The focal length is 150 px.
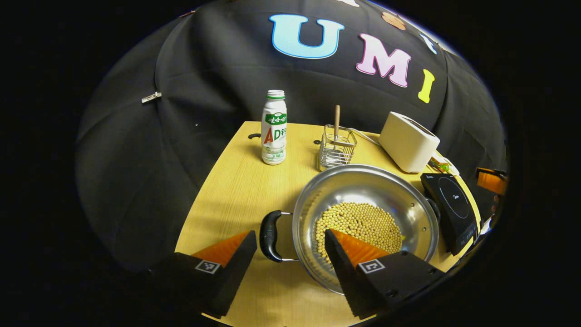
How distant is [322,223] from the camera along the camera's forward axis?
0.23m

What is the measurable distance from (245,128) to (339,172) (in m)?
0.43

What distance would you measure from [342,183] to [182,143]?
668 mm

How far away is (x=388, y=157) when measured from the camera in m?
0.48

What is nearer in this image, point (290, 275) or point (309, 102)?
point (290, 275)

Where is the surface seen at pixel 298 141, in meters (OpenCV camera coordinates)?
(0.018, -0.097, 0.492)

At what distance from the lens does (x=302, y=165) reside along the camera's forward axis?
0.39 m

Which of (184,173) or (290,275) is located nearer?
(290,275)

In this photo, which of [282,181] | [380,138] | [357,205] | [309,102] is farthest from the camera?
[309,102]

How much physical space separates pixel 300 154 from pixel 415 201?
0.34 m

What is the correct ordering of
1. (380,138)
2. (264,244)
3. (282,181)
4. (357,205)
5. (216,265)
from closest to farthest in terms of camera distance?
(216,265)
(264,244)
(357,205)
(282,181)
(380,138)

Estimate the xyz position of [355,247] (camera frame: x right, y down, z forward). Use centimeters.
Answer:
(5.2, 7.6, 9.7)

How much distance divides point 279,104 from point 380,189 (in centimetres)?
29.4

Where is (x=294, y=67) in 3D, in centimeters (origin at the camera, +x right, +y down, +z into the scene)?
(0.4, -47.8, 49.3)

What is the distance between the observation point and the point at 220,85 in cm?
47.7

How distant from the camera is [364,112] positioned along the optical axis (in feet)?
2.25

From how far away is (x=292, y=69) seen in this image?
49.7 centimetres

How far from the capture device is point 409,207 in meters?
0.23

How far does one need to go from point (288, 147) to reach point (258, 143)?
0.315 ft

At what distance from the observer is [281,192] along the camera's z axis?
301 millimetres

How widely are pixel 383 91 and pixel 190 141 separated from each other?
1030 millimetres

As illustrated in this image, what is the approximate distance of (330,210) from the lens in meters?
0.26

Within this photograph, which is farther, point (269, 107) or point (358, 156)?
point (358, 156)
